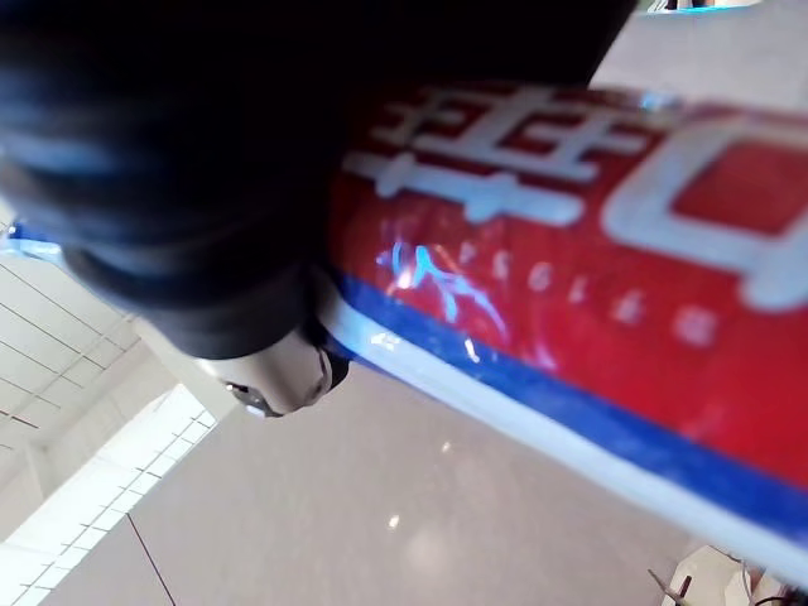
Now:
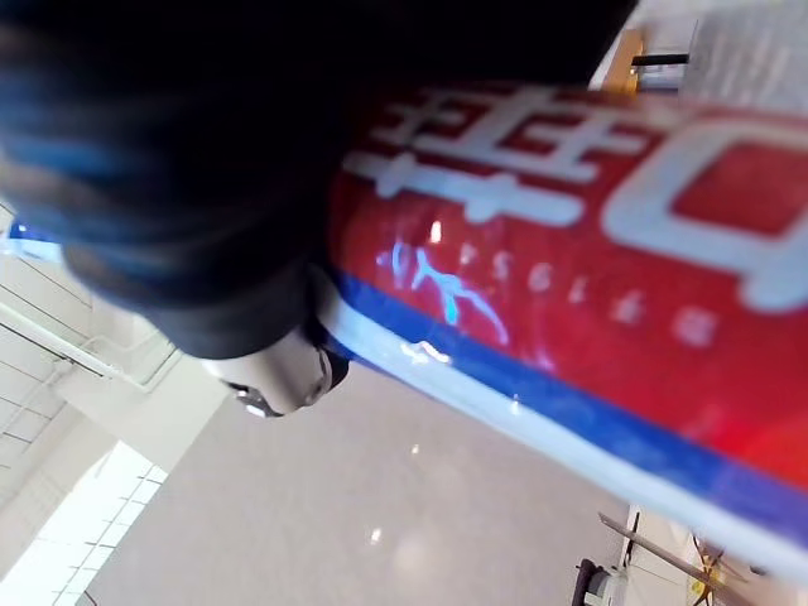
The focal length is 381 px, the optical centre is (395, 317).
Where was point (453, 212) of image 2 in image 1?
moved
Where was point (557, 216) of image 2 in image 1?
moved
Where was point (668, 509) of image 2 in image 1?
on the gripper
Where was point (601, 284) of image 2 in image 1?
on the gripper
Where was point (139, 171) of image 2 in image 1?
on the gripper
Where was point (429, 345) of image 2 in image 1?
moved
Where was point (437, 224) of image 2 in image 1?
moved
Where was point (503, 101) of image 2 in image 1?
on the gripper
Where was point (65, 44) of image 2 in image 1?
on the gripper
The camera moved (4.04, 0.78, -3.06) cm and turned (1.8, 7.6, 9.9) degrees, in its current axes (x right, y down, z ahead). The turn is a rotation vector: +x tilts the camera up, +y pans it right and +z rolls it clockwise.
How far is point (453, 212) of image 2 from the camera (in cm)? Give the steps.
In image 1: it moved, so can't triangulate
Depth by eye ≈ 5.4 cm
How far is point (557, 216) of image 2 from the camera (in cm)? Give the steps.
In image 1: it moved, so can't triangulate
Depth by eye ≈ 5.0 cm
